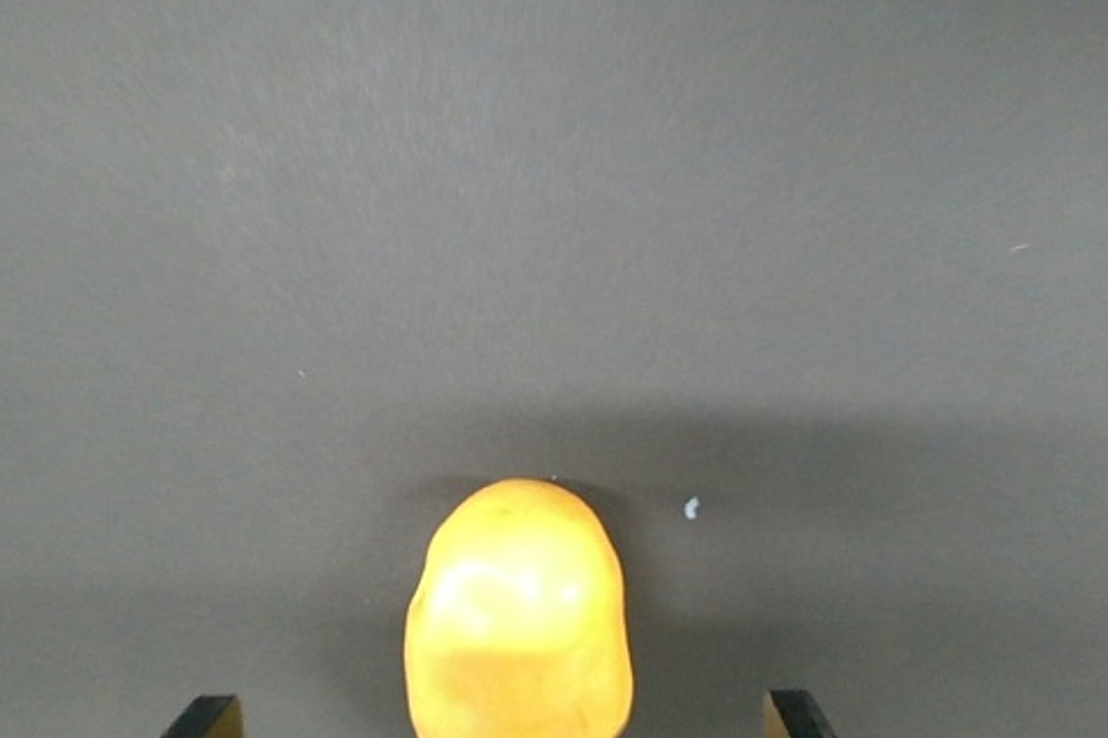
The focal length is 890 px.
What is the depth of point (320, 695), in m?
0.286
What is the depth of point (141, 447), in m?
0.272
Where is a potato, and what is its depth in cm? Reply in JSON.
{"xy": [518, 635], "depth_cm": 22.9}
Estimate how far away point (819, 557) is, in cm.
28.0
